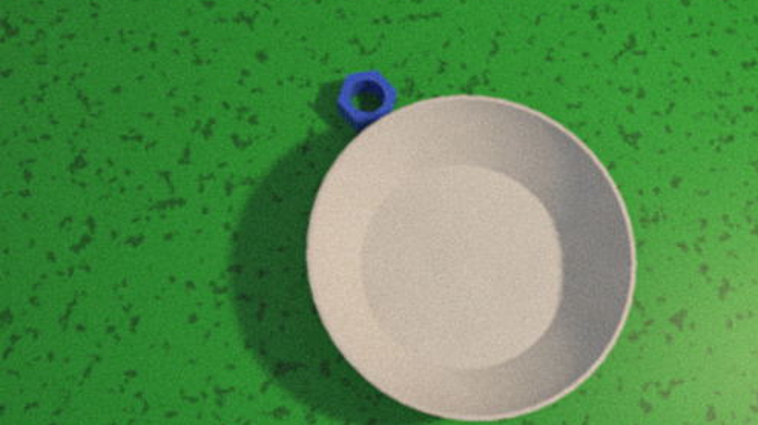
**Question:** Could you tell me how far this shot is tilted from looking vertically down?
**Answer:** Around 16°

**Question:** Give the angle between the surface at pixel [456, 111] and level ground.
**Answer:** Around 59°

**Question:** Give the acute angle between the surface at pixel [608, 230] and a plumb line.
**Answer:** Around 35°

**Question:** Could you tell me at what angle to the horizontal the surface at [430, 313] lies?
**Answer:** Around 0°

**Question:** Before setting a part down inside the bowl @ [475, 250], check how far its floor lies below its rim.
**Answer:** Around 2 cm

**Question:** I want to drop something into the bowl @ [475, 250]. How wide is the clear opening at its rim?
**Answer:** Around 11 cm

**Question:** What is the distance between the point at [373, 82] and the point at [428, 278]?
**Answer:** Around 8 cm

